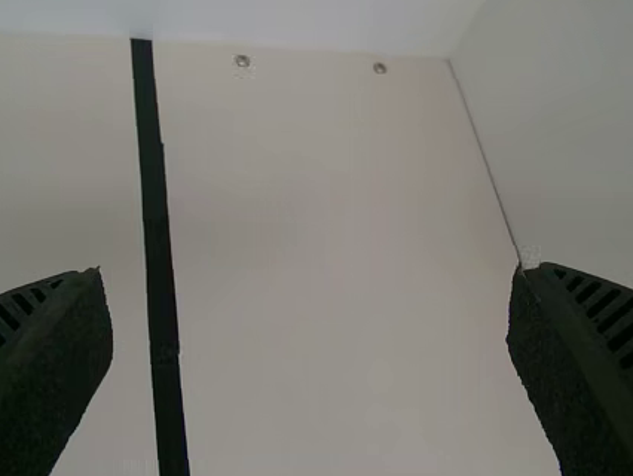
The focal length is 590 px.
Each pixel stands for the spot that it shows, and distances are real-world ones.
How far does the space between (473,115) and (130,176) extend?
1.109 feet

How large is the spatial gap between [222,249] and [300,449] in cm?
16.1

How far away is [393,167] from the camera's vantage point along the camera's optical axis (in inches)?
21.15

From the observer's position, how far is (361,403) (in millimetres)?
425

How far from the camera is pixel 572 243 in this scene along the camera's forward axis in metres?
0.47

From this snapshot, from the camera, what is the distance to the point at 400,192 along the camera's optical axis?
0.53 meters

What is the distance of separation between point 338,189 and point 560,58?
21.4cm

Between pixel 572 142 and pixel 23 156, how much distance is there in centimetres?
43.0

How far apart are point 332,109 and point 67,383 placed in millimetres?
479

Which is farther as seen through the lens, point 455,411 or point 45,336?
point 455,411

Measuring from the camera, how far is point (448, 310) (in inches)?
18.91

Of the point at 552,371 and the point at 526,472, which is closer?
the point at 552,371

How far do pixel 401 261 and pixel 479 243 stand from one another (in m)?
0.08

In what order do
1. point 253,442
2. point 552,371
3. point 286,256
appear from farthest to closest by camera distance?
point 286,256 → point 253,442 → point 552,371

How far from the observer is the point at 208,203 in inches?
18.65

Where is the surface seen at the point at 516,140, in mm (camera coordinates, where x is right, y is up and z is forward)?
(184, 89, 528)

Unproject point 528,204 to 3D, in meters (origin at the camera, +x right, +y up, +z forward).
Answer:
(0.191, 0.030, 0.515)

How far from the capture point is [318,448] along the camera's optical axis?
0.40m

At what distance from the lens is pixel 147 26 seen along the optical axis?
20.72 inches

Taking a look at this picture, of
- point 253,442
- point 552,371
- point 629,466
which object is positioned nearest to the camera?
point 629,466

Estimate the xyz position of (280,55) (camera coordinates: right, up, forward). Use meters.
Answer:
(-0.034, 0.175, 0.568)

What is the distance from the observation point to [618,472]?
0.223ft

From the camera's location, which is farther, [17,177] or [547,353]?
[17,177]
